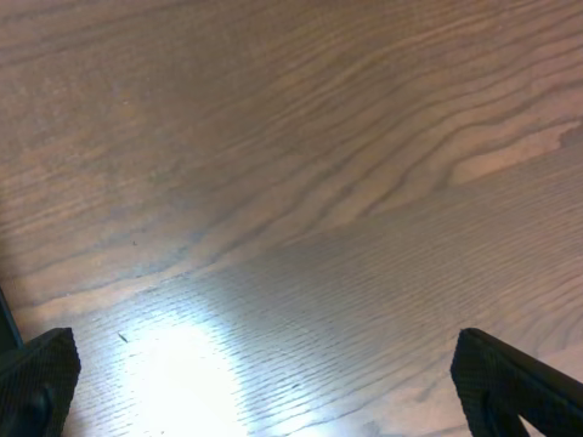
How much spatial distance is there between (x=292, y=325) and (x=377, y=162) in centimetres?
15.1

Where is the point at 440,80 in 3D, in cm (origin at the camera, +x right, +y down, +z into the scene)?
(11.7, -10.9, 31.8)

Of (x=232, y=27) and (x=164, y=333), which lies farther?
(x=164, y=333)

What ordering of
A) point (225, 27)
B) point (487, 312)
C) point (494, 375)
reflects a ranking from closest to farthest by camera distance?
point (494, 375), point (225, 27), point (487, 312)

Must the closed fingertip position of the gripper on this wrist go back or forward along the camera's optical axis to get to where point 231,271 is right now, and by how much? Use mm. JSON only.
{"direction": "forward", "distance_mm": 221}

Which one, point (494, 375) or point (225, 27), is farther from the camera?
point (225, 27)

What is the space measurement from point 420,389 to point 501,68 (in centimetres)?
27.9

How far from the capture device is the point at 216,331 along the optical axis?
321mm

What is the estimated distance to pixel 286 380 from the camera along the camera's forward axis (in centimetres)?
33.8

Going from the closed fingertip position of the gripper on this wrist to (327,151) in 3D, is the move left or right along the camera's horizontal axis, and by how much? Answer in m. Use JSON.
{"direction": "right", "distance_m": 0.035}

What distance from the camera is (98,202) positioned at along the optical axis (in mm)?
291

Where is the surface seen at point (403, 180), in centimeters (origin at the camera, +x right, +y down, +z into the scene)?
(9.0, -3.1, 32.7)

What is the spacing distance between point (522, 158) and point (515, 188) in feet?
0.084

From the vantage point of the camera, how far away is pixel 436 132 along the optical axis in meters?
0.325

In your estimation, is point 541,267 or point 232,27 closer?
point 232,27

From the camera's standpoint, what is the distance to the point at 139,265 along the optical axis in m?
0.303

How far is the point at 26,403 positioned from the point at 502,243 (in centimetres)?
36.1

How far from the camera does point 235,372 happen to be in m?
0.329

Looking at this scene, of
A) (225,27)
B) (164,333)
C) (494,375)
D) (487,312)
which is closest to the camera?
(494,375)

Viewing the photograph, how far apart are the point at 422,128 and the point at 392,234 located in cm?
8.9

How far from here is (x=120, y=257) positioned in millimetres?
300

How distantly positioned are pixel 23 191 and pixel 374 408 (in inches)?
13.47

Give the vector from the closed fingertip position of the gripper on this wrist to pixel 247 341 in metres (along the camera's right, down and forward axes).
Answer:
(-0.030, 0.068, 0.232)

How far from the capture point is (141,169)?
292 mm

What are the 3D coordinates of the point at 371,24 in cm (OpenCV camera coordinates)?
(6.0, -14.8, 30.4)

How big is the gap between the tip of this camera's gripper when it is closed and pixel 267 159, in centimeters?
22.7

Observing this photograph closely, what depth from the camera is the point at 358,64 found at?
1.005 ft
